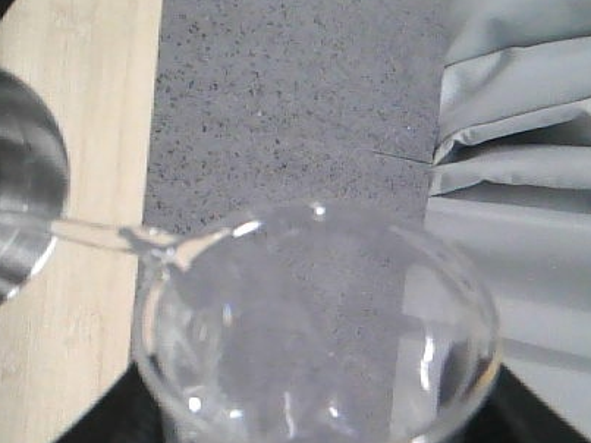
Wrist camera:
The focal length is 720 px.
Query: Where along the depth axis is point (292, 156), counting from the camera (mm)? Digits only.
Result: 453
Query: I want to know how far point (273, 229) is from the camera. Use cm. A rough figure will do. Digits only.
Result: 12
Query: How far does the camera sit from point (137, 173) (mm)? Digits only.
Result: 331
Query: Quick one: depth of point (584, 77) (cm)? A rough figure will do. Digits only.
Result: 52
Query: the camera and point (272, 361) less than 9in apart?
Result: yes
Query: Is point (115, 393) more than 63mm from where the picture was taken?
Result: yes
